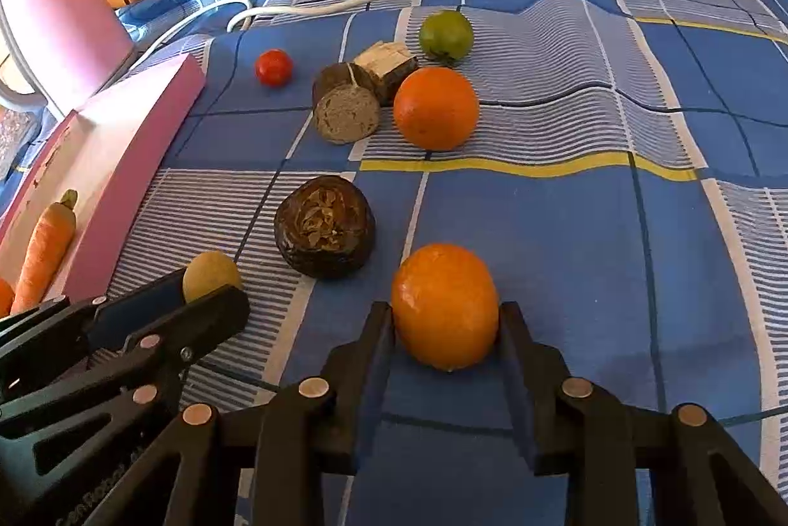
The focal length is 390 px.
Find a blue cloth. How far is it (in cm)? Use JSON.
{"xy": [709, 198], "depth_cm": 14.4}
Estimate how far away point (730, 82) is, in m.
0.190
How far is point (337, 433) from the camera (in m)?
0.068
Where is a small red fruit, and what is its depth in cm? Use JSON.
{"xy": [272, 68], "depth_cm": 23.1}
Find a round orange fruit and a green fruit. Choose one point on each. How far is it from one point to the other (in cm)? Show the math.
Round orange fruit: at (443, 287), depth ≈ 11.0 cm
Green fruit: at (446, 34), depth ≈ 21.2 cm
Difference in the image plane ≈ 12.3 cm
Depth difference = 21.2 − 11.0 = 10.2 cm
Total distance = √(difference in the image plane² + depth difference²) = √(12.3² + 10.2²) = 16.0 cm
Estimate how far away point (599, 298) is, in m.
0.126
